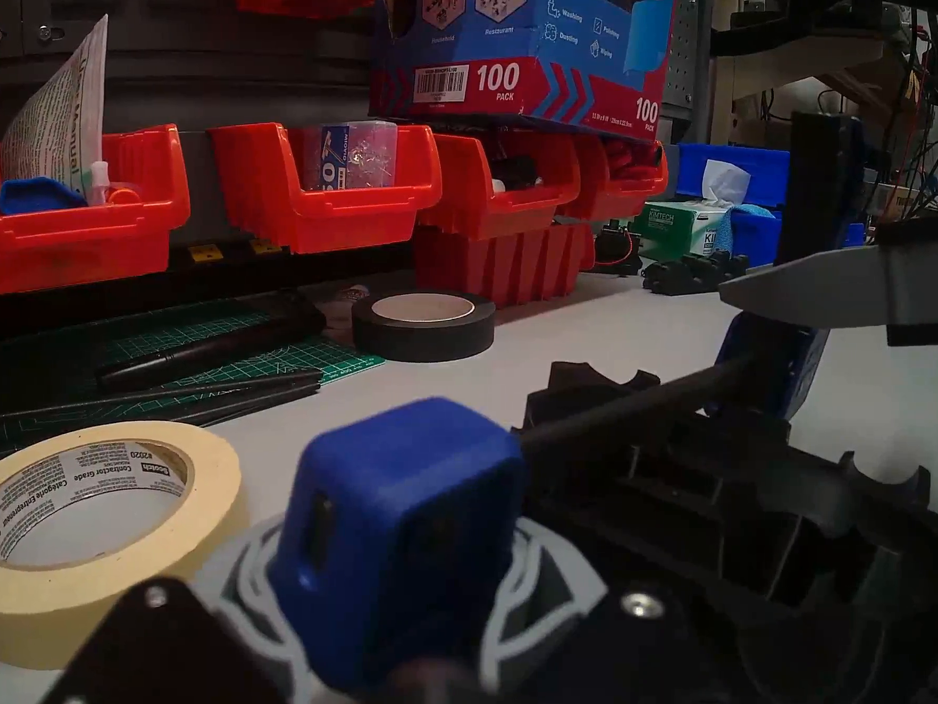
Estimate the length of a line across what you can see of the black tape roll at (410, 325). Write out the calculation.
Real size ≈ 10.1 cm
Edges: (353, 326), (493, 326)
Apparent size = 493 - 353 = 140 px
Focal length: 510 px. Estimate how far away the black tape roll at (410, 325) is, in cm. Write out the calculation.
Distance from the camera = focal length × real size / apparent size = 510 × 10.1 / 140 = 36.8 cm
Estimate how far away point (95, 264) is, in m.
0.23
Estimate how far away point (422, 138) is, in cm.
31.3
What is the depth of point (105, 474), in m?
0.21
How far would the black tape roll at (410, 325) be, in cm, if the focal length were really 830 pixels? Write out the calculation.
Distance from the camera = focal length × real size / apparent size = 830 × 10.1 / 140 = 59.9 cm
